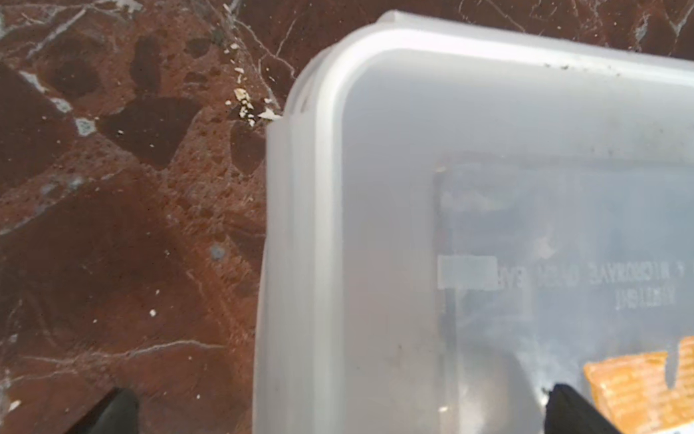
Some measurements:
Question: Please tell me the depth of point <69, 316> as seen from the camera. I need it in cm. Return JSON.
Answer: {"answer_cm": 14.6}

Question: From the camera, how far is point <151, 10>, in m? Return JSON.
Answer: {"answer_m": 0.152}

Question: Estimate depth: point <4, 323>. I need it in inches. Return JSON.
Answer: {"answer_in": 5.5}

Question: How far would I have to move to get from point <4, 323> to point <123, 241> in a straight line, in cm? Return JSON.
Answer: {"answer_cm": 3.9}

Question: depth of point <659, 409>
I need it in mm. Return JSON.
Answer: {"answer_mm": 116}

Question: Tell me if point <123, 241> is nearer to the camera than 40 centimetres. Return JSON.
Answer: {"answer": true}

